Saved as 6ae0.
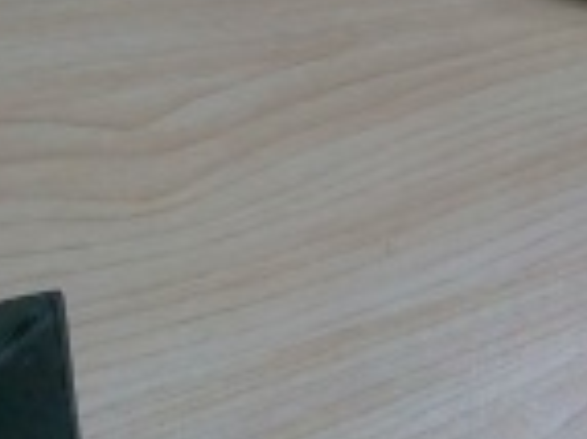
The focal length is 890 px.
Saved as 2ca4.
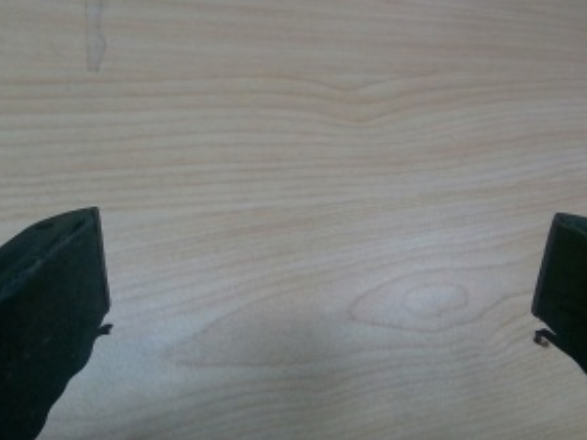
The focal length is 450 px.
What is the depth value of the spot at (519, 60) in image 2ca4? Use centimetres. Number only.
29.0
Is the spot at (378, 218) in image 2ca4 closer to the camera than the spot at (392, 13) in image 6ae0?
Yes.
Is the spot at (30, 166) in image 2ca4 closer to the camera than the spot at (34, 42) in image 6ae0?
Yes.
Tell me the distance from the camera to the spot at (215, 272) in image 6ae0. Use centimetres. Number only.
17.5
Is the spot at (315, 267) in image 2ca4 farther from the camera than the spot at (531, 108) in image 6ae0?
No.
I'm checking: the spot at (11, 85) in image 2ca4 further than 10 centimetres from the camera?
Yes.
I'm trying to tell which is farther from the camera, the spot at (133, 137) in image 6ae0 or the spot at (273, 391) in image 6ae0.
spot at (133, 137) in image 6ae0
